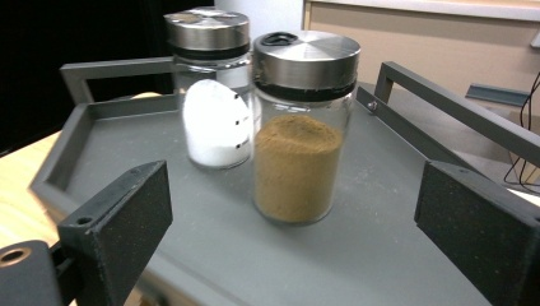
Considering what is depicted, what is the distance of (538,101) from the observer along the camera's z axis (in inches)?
48.99

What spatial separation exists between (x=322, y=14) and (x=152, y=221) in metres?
1.54

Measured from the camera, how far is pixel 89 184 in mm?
227

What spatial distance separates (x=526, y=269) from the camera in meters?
0.06

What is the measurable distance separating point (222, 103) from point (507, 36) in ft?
4.87

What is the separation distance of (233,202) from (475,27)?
1463mm

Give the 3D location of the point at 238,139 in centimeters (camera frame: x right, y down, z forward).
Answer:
(-2.6, -1.1, 23.4)

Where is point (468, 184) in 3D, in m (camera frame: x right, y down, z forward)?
(0.055, 0.009, 0.077)

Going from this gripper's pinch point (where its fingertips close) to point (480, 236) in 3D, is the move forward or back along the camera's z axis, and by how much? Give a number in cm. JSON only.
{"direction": "back", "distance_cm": 4.1}

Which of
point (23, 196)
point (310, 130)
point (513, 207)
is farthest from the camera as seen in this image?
point (23, 196)

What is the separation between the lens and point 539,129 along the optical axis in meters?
1.29

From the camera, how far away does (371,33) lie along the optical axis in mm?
1354

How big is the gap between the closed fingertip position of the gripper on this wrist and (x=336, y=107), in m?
0.06

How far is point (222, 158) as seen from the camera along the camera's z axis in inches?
9.36

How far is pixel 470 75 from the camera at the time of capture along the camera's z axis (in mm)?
1293

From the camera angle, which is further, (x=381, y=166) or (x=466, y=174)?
(x=381, y=166)

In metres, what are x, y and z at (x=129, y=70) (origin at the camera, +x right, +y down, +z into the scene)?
(-0.154, -0.090, 0.303)

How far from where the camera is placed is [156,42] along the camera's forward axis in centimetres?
130.4

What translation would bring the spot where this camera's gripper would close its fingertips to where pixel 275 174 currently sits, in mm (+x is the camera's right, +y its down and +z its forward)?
(-5, 7, 65)

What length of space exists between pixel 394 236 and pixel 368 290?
0.05 m

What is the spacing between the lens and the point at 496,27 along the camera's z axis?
3.817 ft

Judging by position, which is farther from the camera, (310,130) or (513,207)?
(310,130)

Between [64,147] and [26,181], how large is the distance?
0.685 feet

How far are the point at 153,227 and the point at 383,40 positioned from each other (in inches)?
59.47

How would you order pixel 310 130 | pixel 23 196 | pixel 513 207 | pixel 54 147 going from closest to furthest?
pixel 513 207, pixel 310 130, pixel 54 147, pixel 23 196

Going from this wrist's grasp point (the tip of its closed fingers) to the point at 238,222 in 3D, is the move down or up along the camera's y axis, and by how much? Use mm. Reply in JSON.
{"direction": "down", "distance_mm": 43}
